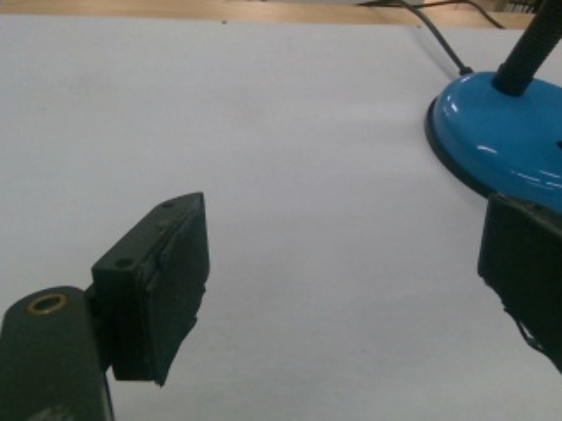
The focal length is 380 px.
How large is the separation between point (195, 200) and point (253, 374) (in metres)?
0.085

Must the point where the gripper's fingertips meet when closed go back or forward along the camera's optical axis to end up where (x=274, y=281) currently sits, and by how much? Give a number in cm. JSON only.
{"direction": "forward", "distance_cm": 6.3}

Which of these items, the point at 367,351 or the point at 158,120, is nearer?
the point at 367,351

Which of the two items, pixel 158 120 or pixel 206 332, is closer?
pixel 206 332

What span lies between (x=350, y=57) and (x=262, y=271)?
0.770 feet

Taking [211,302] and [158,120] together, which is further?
[158,120]

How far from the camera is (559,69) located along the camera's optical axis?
1.196 feet

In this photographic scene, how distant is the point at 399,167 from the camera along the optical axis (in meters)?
0.236

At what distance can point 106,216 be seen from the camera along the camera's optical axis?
0.624ft

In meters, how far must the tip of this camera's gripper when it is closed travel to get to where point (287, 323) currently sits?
0.069

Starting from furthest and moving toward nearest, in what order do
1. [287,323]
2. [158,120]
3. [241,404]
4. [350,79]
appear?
[350,79] > [158,120] > [287,323] > [241,404]

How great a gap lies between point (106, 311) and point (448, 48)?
0.357 meters

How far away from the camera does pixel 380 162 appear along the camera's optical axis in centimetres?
23.8

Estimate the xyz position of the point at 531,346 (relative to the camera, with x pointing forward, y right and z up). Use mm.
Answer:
(161, 111, -60)

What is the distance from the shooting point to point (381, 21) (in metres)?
0.441

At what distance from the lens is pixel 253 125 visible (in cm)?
25.0

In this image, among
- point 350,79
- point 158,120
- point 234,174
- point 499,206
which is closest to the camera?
point 499,206

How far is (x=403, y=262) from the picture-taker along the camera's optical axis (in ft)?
0.614

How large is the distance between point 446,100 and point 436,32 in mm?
132

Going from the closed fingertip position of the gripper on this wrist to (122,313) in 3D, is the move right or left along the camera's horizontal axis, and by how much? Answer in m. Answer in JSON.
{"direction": "left", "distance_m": 0.044}

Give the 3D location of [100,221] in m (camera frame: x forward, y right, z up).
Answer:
(0.188, -0.086, -0.005)

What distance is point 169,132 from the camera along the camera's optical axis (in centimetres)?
23.8

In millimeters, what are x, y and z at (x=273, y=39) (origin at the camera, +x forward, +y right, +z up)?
(338, -7, 152)

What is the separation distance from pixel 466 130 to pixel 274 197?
12.9 centimetres

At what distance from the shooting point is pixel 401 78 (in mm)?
314

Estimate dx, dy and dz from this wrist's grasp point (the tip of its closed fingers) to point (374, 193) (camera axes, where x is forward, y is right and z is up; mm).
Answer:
(107, 37, 12)

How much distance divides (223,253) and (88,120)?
0.130 meters
